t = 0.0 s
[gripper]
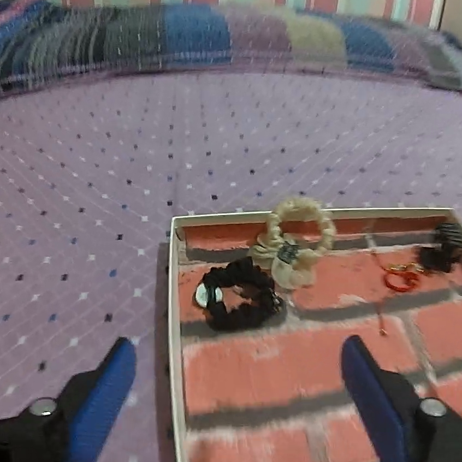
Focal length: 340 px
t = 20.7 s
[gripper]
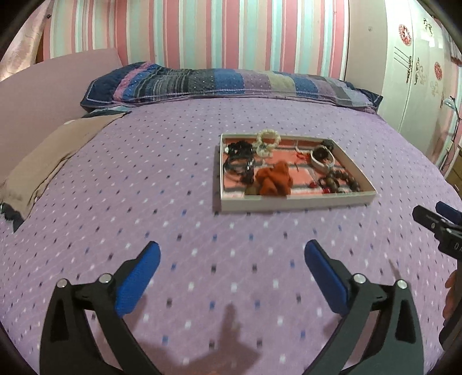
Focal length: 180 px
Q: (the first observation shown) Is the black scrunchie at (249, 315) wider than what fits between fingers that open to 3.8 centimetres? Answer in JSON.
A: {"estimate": true}
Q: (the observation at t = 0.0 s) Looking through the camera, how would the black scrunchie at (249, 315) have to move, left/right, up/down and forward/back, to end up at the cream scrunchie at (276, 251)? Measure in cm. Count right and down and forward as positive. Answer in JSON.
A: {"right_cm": 2.6, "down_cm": -5.2, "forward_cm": 3.9}
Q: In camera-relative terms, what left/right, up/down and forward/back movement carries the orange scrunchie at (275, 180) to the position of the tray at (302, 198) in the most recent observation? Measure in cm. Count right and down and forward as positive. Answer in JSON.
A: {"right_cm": 5.1, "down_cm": 2.9, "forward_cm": 1.2}
